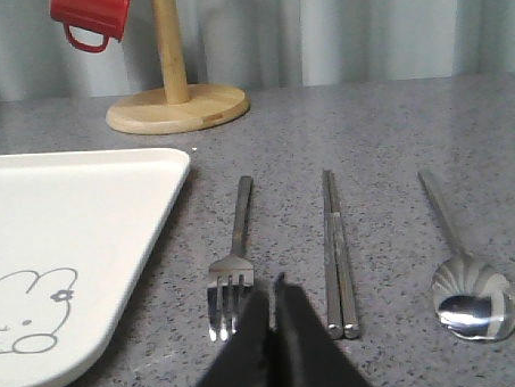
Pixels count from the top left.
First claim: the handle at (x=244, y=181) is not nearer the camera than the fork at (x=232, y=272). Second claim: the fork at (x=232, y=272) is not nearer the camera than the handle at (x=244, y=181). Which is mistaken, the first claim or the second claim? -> The second claim
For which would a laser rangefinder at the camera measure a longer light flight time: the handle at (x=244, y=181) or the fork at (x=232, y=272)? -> The handle
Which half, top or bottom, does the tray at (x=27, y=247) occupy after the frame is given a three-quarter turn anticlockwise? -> Top
